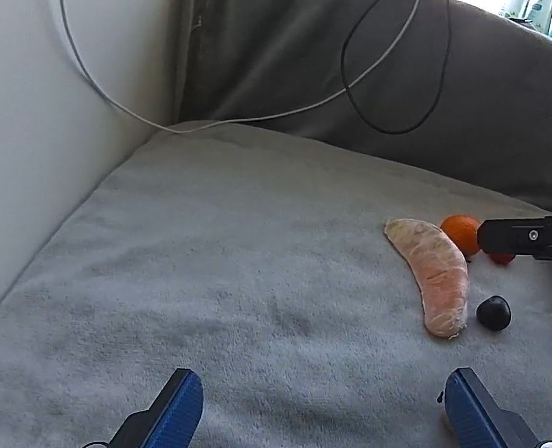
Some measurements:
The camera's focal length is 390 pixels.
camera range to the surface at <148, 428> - 8.2 centimetres
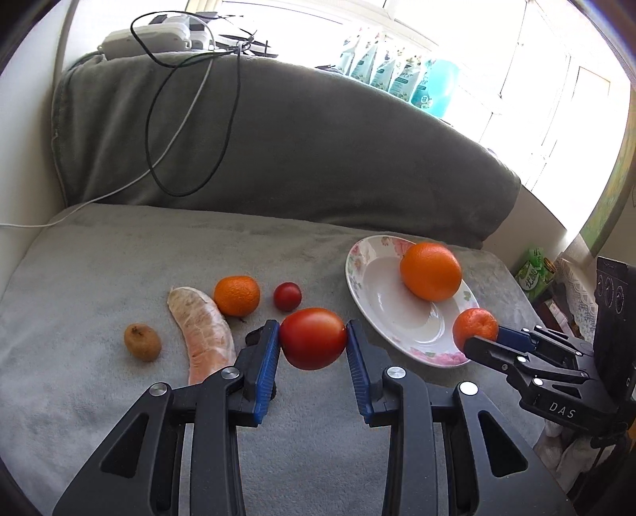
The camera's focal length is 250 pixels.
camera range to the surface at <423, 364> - 20.5 centimetres
